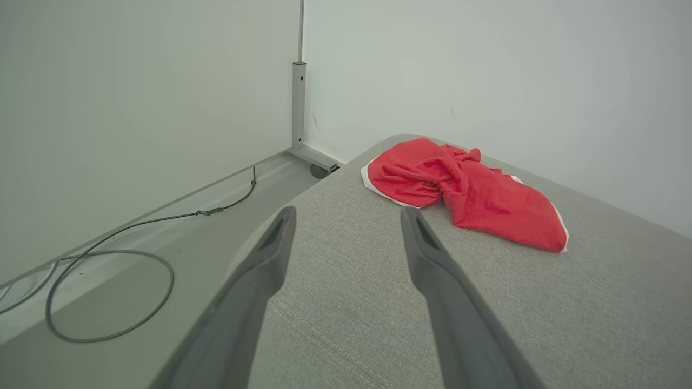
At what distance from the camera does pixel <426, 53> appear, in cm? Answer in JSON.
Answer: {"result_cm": 65.3}
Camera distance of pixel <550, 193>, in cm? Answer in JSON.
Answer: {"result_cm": 40.1}
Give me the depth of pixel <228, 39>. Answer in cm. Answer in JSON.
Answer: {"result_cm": 62.7}
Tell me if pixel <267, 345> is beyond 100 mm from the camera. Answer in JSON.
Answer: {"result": true}
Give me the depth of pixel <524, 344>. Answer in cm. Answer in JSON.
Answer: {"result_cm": 22.0}
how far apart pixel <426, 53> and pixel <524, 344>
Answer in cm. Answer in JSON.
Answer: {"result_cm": 64.3}
